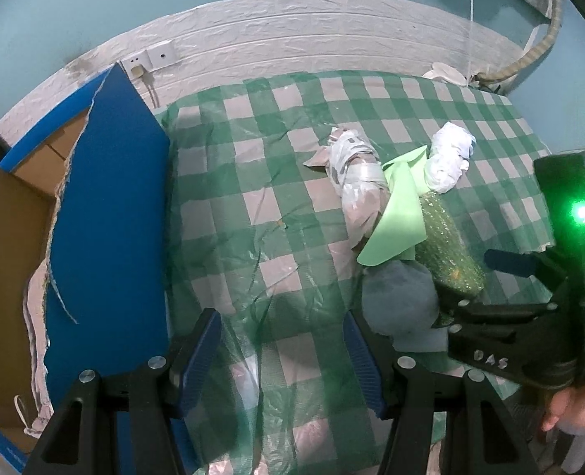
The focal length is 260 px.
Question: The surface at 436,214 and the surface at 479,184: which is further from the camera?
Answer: The surface at 479,184

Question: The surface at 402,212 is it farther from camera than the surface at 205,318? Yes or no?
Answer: Yes

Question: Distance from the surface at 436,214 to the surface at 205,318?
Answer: About 21.2 centimetres

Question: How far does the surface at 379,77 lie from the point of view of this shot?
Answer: About 27.4 centimetres

